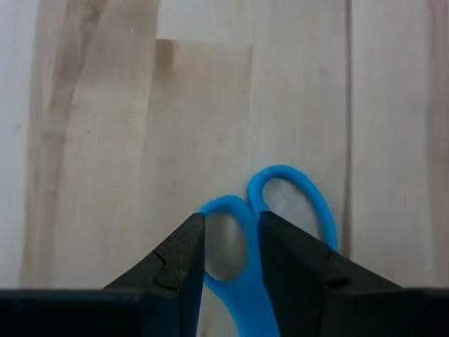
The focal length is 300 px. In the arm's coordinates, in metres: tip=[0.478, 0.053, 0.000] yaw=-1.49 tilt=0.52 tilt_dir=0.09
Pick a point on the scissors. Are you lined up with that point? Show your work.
Scissors: at (231, 279)
Where the gripper would land: (229, 224)
Offset right in the picture ≈ 0.000 m
Offset up in the picture ≈ -0.020 m
Picture right, in the arm's axes = (cos(yaw), sin(yaw)) = (cos(-1.49), sin(-1.49)) = (0.081, -0.997)
Picture up, in the arm's axes = (-sin(yaw), cos(yaw)) = (0.997, 0.081)
Move = offset right × picture right + offset up × picture up = 0.000 × (0.081, -0.997) + (-0.020) × (0.997, 0.081) = (-0.020, -0.002) m
Target = tip + move = (0.478, 0.053) + (-0.020, -0.002) = (0.458, 0.051) m
Distance to move = √((-0.020)² + (-0.002)²) = 0.02010 m
Lined up (within 0.02 m)? 0.02010 ≥ 0.02, so no
